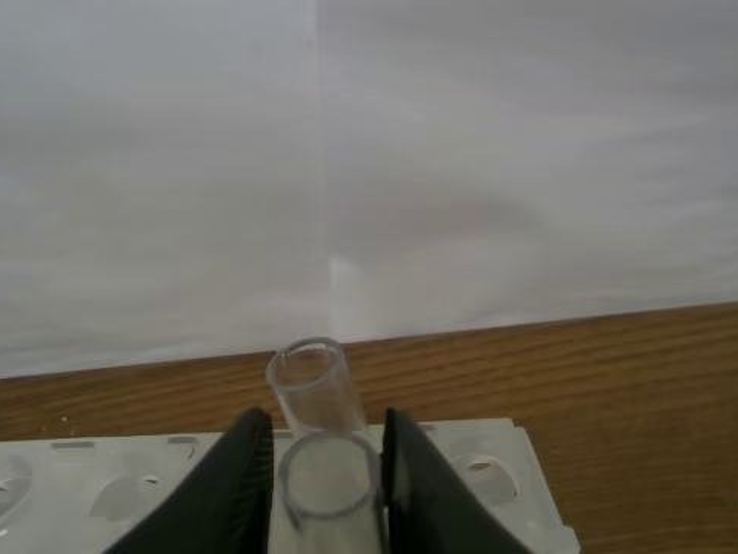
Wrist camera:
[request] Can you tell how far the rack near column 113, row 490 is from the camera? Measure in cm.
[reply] 12.5 cm
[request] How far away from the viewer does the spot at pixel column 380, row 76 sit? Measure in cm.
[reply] 21.3 cm
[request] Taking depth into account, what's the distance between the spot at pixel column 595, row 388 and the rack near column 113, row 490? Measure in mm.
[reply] 232 mm
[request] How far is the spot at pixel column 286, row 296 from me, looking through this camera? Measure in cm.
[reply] 26.7 cm
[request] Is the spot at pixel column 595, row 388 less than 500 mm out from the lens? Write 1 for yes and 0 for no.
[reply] 1
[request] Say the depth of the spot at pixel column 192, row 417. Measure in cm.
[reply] 25.2 cm
